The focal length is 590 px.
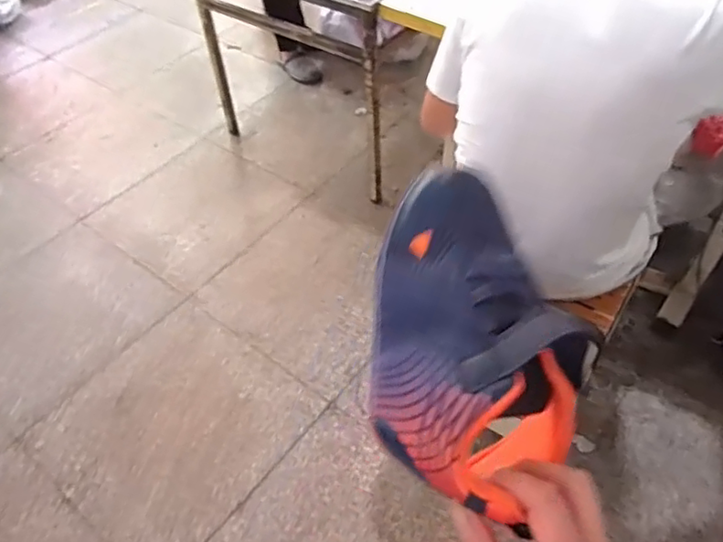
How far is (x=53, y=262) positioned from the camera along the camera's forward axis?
1970 millimetres

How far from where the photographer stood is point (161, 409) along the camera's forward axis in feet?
5.418

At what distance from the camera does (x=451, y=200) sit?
17.01 inches

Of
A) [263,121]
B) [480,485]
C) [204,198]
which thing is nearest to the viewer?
[480,485]

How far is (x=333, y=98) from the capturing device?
2.533 metres

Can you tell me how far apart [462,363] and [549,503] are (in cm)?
8.7

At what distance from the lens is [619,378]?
5.520 feet

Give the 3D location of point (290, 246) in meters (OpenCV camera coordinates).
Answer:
(-0.244, -0.085, 2.008)

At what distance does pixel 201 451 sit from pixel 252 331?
1.248 feet

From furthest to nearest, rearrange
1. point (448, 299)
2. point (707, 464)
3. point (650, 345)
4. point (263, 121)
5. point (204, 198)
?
point (263, 121), point (204, 198), point (650, 345), point (707, 464), point (448, 299)

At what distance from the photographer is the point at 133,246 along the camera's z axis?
6.696 ft

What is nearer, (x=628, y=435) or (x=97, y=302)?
(x=628, y=435)

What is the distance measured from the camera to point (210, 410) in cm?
165.2

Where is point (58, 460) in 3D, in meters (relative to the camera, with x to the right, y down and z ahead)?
(-0.793, 0.493, 1.543)

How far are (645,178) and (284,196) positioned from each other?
1.436 m

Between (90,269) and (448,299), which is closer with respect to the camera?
(448,299)

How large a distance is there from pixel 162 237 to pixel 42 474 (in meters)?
0.845

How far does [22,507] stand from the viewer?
1476mm

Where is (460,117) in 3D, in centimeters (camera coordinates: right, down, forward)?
(16.9, -26.4, 101.6)

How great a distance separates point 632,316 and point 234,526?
124.9 cm

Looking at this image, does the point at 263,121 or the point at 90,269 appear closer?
the point at 90,269

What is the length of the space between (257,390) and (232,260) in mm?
505

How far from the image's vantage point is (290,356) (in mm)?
1721
